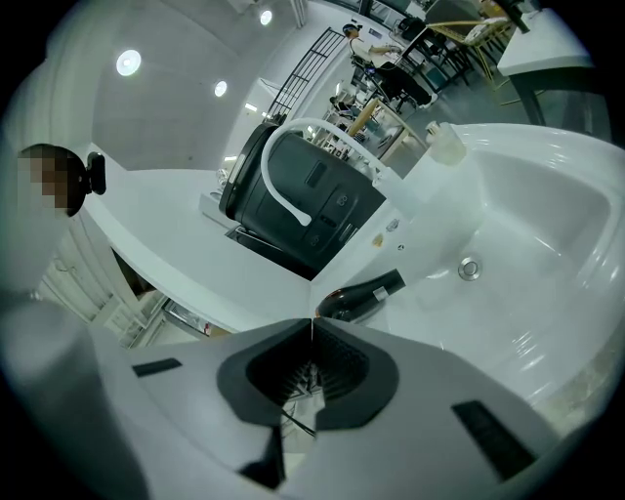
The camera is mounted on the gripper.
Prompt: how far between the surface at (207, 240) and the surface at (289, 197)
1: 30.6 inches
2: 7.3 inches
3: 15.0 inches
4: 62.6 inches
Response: 3

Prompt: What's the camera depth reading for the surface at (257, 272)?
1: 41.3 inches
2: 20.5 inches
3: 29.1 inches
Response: 2

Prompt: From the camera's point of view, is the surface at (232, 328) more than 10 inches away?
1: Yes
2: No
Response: 1

